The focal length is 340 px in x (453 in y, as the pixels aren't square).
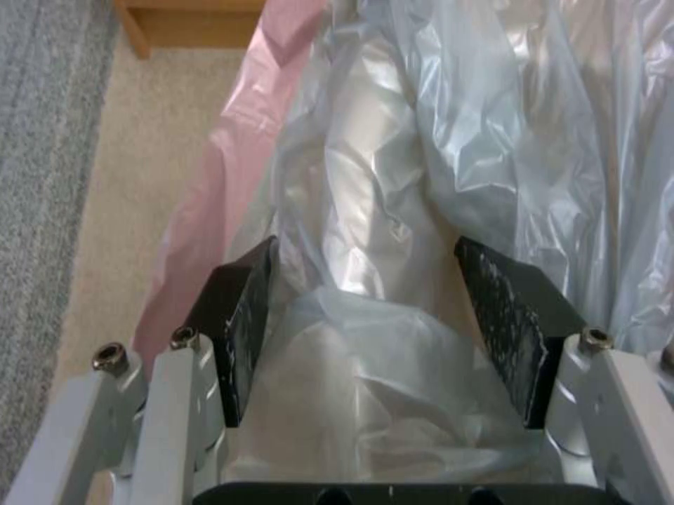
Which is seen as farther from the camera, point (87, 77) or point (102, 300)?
point (87, 77)

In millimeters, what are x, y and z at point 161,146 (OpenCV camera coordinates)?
(-207, -94, 402)

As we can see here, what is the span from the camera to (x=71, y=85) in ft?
1.362

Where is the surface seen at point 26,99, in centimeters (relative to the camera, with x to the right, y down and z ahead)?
(-37.0, -13.8, 40.6)

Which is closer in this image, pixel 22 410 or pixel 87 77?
pixel 22 410

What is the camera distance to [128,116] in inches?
16.09

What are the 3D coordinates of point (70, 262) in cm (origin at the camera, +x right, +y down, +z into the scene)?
(-28.3, 0.7, 36.1)

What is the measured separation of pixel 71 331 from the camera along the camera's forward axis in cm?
34.4

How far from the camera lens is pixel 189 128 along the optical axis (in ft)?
1.344

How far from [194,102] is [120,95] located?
3.52 inches

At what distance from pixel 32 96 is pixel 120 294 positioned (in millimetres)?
227

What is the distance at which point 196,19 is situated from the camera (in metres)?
0.408

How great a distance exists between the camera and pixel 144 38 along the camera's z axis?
0.418 m

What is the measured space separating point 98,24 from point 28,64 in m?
0.088

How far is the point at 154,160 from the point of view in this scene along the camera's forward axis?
397 mm

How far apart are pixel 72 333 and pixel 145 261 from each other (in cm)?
8.5

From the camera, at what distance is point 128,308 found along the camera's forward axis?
35.3 cm

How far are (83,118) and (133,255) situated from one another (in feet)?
0.498

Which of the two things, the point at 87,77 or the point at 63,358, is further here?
the point at 87,77

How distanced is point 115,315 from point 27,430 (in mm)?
102

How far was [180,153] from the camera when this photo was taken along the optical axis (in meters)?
0.401
